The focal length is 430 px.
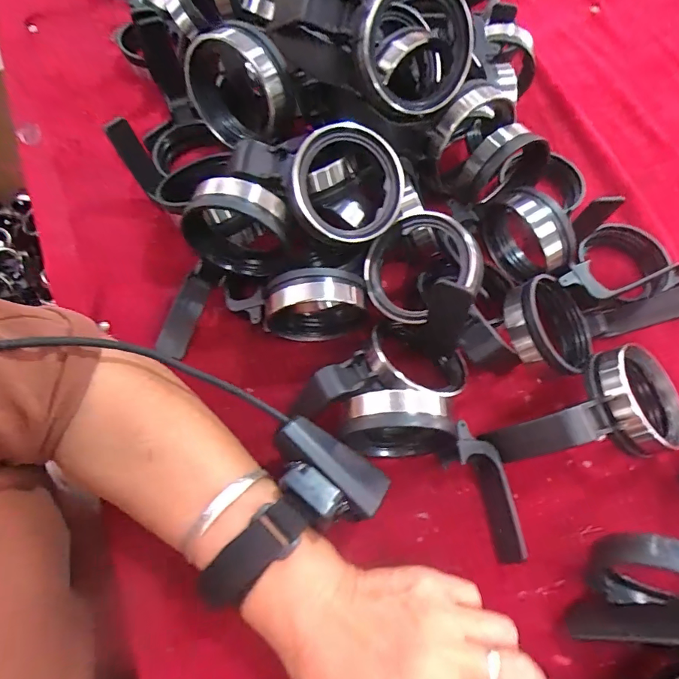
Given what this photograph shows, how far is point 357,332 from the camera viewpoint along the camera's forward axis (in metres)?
0.325

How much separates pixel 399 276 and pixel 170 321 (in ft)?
0.607

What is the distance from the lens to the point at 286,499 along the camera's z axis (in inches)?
9.23

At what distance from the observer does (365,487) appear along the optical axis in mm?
240

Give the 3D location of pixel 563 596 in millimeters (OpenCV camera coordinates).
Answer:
(135, 155, 258)

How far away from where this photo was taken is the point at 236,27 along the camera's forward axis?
0.269 meters

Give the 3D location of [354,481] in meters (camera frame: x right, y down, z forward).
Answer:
(0.009, 0.079, 0.239)

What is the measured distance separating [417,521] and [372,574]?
2.12 inches

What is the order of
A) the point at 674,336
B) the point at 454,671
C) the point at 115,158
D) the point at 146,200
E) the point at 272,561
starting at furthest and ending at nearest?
the point at 115,158
the point at 146,200
the point at 674,336
the point at 272,561
the point at 454,671

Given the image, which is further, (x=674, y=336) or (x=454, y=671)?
(x=674, y=336)

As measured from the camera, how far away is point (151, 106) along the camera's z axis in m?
0.431

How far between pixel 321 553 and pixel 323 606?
2.5 cm

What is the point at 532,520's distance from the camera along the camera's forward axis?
0.914ft

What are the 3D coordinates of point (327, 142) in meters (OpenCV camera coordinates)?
(-0.008, -0.124, 0.269)

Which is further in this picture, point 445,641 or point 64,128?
point 64,128

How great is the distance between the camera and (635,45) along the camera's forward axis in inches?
18.83

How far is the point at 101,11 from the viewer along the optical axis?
522mm

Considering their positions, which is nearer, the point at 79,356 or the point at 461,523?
the point at 79,356

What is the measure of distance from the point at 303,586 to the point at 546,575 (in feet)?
0.508

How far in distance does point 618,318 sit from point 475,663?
255 mm

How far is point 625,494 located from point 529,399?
0.084 meters

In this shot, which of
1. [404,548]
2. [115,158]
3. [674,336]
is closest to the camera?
[404,548]

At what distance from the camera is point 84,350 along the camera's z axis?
0.239 metres
